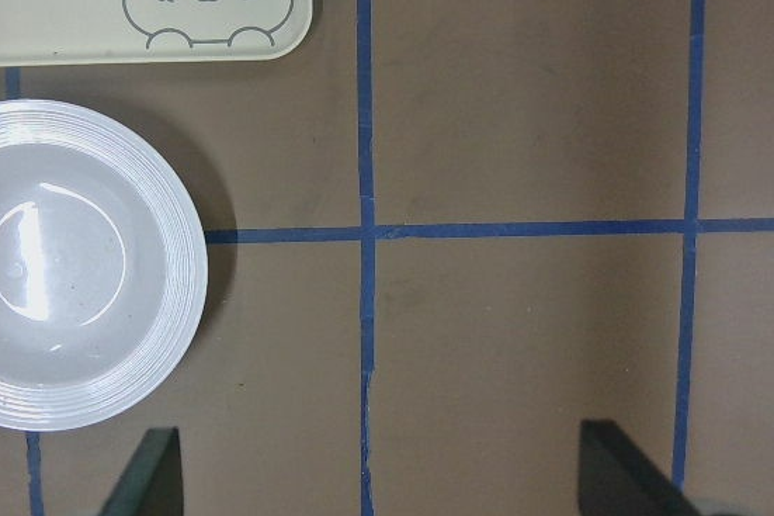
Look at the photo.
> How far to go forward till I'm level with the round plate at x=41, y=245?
Along the tool axis, the round plate at x=41, y=245 sits beyond the tool tip by 0.295 meters.
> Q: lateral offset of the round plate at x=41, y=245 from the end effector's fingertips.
The horizontal offset in the image from the tool tip to the round plate at x=41, y=245 is 0.212 meters to the left.
